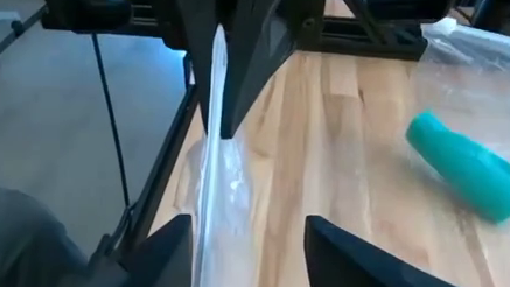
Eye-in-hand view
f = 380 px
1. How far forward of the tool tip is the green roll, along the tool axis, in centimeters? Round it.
19
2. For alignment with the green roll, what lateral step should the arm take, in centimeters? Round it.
21 to the right
